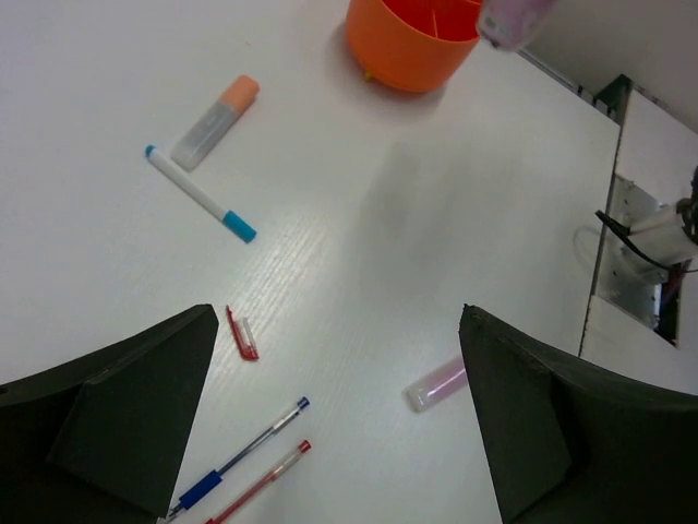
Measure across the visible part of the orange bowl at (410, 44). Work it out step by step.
Physical size ≈ 13.6 cm
Edges: (349, 46), (473, 46)
Size in pixels = 473 − 349 = 124 px
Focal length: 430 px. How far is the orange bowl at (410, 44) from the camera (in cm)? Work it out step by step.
Depth = focal length × physical size ÷ size in pixels = 430 × 13.6 ÷ 124 = 47.2 cm
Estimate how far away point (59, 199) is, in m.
0.343
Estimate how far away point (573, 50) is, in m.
0.681
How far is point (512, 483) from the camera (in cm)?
10.3
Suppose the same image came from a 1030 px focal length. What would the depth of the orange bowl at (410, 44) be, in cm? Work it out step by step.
Depth = focal length × physical size ÷ size in pixels = 1030 × 13.6 ÷ 124 = 113.0 cm
